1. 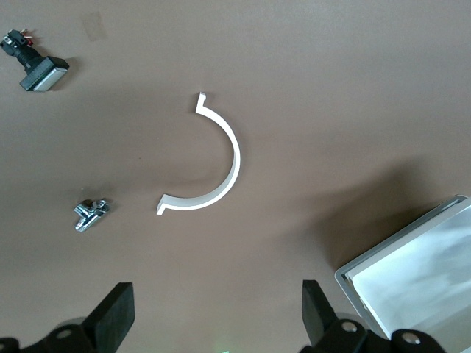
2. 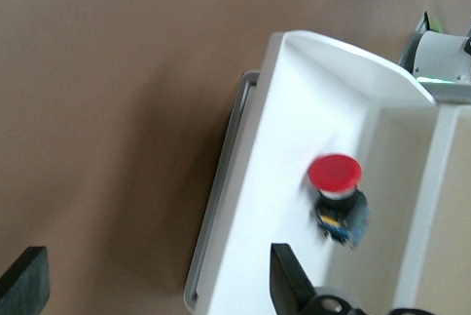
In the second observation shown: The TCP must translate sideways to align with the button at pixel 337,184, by 13.3 cm right.
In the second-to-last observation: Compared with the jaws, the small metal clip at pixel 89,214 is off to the left.
